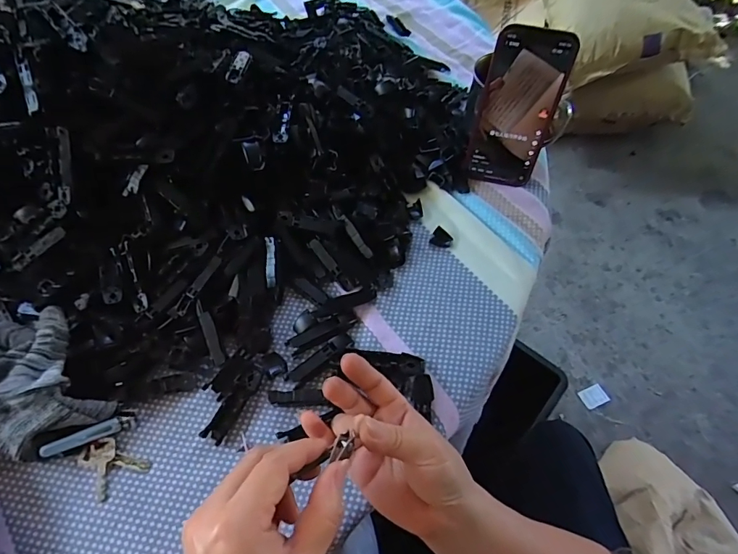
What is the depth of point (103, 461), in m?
0.334
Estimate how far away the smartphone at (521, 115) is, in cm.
46.0
